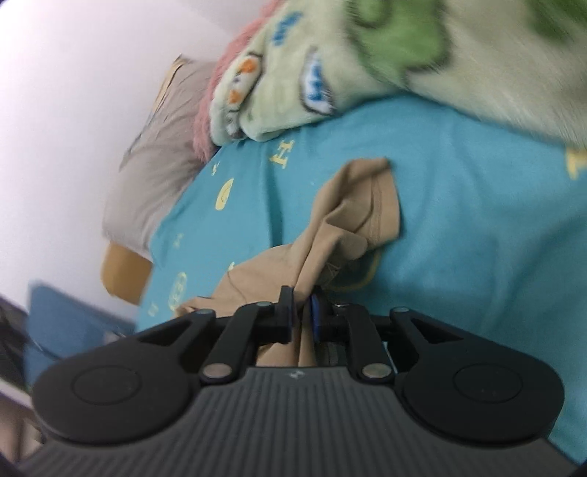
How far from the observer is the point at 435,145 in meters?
0.166

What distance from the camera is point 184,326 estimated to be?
3.12 inches

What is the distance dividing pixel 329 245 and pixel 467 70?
0.130 metres

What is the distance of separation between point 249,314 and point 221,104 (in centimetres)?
42.3

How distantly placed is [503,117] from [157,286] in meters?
0.716

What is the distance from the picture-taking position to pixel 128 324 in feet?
3.294

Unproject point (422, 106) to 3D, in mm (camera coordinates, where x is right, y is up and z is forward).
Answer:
(99, 98, 188)

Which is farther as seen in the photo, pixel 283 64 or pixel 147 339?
pixel 283 64

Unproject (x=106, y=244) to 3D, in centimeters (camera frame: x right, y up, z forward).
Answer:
(-76.0, -6.2, 88.9)

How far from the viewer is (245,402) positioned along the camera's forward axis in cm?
4.7

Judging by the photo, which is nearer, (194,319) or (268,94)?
(194,319)

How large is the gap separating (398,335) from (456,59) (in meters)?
0.153

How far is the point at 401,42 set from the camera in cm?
14.2

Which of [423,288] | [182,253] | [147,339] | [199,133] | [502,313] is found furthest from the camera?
[199,133]

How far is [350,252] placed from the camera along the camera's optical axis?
5.61 inches

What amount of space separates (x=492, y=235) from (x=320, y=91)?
0.215 metres

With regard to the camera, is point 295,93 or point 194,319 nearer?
point 194,319

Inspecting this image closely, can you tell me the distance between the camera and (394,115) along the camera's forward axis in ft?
0.699

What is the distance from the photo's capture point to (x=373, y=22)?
149 millimetres

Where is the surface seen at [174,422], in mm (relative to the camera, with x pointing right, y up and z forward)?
(-24, -37, 39)

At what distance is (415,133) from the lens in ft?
0.612

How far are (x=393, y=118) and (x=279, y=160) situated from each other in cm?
18.1

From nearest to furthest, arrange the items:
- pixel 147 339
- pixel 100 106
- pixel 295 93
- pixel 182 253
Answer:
pixel 147 339, pixel 295 93, pixel 182 253, pixel 100 106
